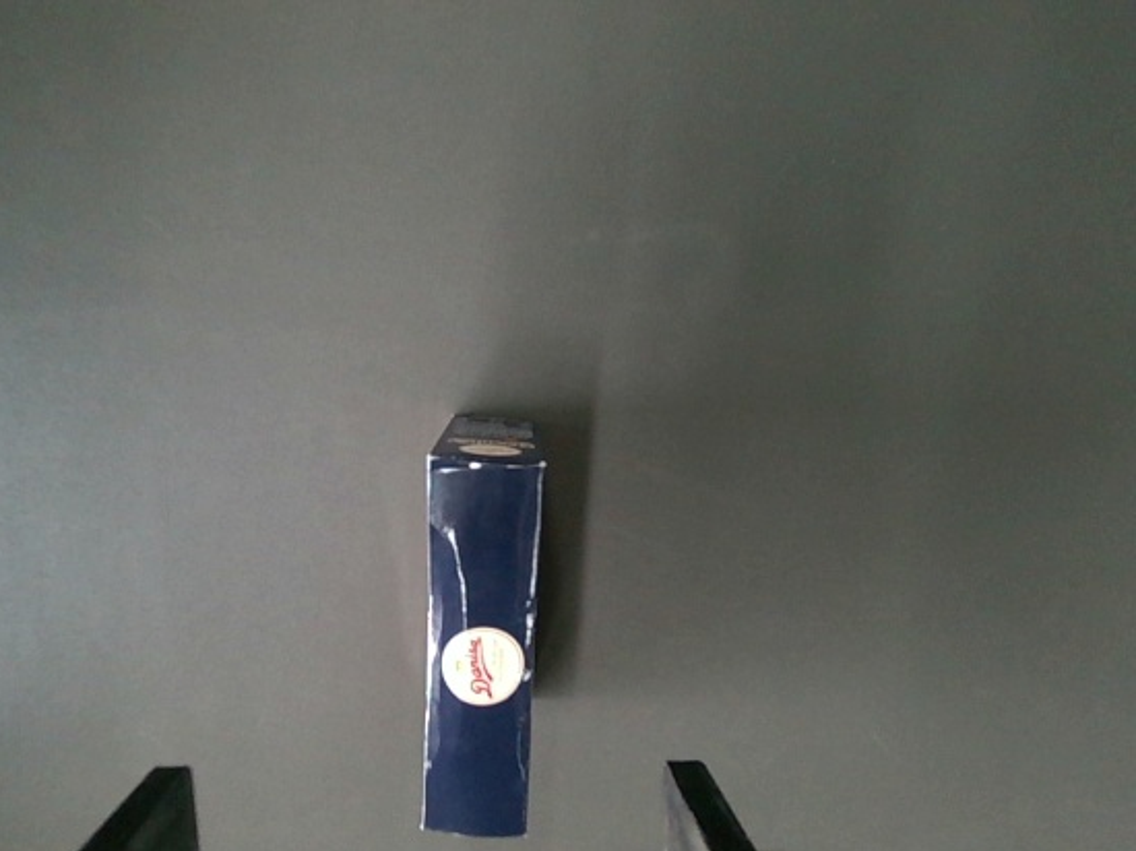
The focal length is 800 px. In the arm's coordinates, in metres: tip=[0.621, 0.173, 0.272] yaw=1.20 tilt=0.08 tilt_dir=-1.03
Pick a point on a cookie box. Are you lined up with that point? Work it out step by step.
Cookie box: pixel (480, 643)
Spot straight below the gripper: (459, 580)
Offset right in the picture: about 0.007 m
Offset up in the picture: about -0.023 m
Picture right, in the arm's axes = (cos(yaw), sin(yaw)) = (cos(1.20), sin(1.20)) = (0.362, 0.932)
Picture up, in the arm's axes = (-sin(yaw), cos(yaw)) = (-0.932, 0.362)
Move = offset right * picture right + offset up * picture up = 0.007 * (0.362, 0.932) + (-0.023) * (-0.932, 0.362) = (0.024, -0.002) m
Goal = tip + move = (0.621, 0.173) + (0.024, -0.002) = (0.645, 0.171) m
Distance to move = sqrt(0.024^2 + (-0.002)^2) = 0.024 m
Lined up (within 0.02 m)? 0.024 >= 0.02, so no
